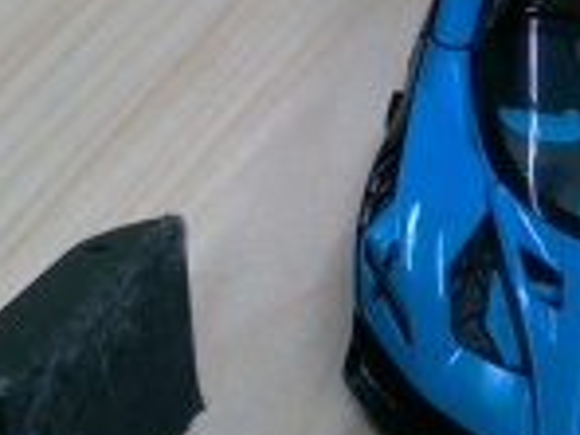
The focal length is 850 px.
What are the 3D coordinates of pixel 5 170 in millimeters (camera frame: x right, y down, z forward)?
(-50, -9, 165)

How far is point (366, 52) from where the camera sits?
166 millimetres

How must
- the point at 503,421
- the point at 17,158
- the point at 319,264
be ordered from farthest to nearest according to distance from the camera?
the point at 17,158
the point at 319,264
the point at 503,421

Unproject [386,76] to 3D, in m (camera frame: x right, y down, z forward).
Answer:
(0.019, -0.027, 0.162)

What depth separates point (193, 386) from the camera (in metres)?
0.10

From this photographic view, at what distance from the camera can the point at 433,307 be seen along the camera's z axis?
11.7 cm

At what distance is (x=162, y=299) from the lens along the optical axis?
90mm

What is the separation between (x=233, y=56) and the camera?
0.559 feet

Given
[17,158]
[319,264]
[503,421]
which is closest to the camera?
[503,421]

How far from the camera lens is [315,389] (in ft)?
0.43

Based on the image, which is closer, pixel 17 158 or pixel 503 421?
pixel 503 421

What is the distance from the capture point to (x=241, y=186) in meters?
0.15

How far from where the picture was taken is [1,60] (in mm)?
180

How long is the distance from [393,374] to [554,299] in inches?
0.98

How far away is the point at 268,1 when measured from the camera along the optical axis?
0.581 ft

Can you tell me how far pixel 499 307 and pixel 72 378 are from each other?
0.202ft

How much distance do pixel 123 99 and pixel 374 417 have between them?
0.264 feet

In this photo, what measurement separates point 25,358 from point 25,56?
0.400 feet

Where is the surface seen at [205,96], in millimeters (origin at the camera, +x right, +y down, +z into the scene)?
(-15, -23, 166)

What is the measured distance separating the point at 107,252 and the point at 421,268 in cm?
4.7

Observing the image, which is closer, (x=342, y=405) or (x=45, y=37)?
(x=342, y=405)

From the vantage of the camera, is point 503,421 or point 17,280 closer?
point 503,421

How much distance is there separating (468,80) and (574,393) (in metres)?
0.05
